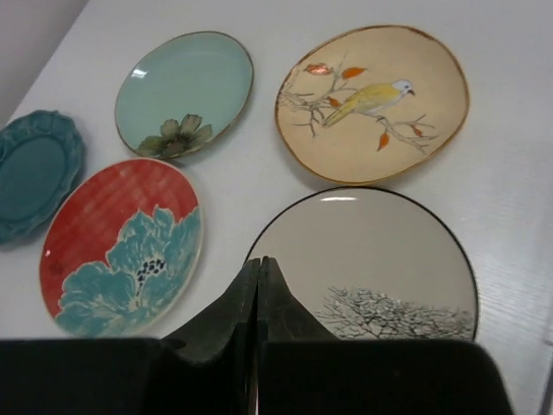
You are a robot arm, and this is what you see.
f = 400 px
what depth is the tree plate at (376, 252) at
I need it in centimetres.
about 37.7 centimetres
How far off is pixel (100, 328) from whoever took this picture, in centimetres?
about 42.0 centimetres
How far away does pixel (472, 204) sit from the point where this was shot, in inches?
about 14.6 inches
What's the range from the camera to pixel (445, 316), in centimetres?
about 33.1 centimetres
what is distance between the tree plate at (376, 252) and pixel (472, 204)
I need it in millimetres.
about 99 millimetres
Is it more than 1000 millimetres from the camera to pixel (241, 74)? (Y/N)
N
